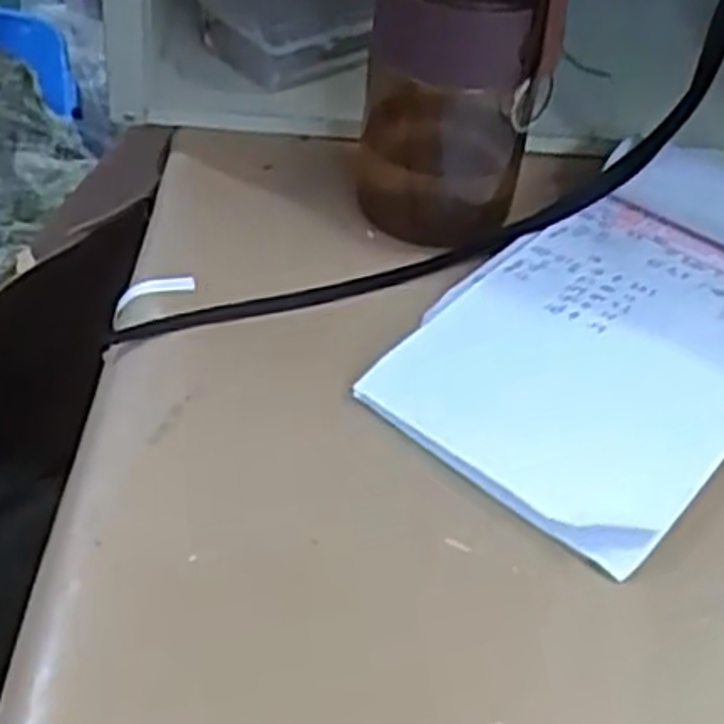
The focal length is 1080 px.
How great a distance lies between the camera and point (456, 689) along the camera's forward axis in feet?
1.159

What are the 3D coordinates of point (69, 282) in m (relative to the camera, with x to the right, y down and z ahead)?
(-0.169, -0.046, 0.627)

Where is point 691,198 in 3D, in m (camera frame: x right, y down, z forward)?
(0.154, -0.076, 0.504)

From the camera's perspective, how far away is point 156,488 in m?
0.392

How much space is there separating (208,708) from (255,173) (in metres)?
0.286

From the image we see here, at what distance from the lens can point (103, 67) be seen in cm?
159.3

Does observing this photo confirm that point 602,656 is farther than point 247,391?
No

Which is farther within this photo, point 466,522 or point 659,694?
point 466,522

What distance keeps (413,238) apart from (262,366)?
10.9 centimetres

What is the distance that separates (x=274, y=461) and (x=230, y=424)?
24 millimetres

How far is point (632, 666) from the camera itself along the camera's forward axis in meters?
0.357

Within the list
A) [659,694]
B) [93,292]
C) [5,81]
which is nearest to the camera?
[659,694]

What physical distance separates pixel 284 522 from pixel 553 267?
6.83 inches

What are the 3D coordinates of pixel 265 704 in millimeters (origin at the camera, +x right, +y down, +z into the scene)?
(-31, 109, 347)

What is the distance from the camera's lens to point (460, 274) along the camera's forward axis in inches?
19.27

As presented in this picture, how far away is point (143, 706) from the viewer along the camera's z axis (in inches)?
13.39

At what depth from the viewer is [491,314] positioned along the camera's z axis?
0.461 meters

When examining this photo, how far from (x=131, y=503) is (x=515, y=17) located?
0.235 metres

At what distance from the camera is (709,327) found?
45.8 cm

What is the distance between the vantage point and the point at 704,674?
35.8 cm

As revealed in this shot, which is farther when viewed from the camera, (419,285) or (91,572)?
(419,285)

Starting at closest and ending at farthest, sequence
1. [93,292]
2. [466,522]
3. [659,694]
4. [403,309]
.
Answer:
[659,694], [466,522], [403,309], [93,292]
